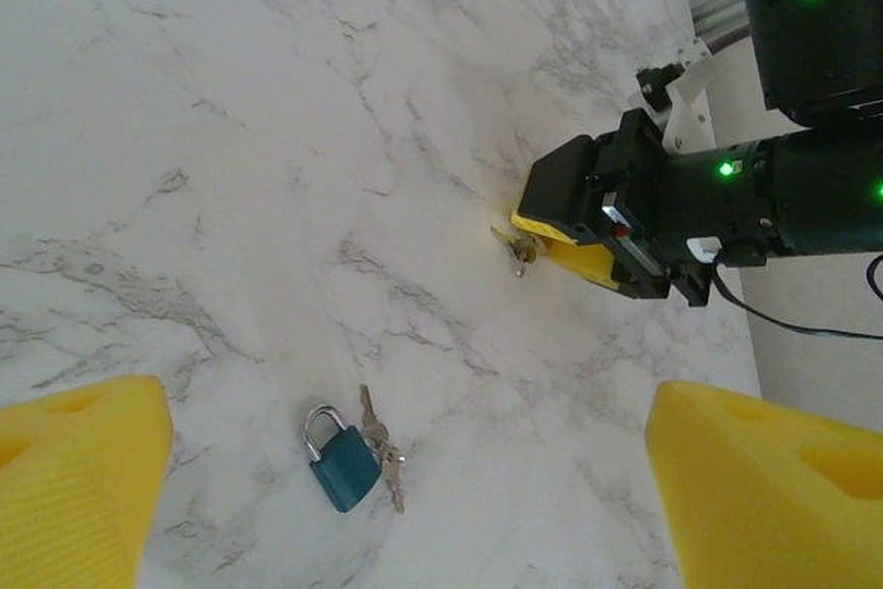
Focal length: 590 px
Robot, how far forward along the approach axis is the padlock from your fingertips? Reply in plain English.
Approximately 3.5 in.
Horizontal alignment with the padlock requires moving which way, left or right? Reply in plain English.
Left, I think.
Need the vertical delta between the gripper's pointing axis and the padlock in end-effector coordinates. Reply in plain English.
5.1 in down in the wrist view.
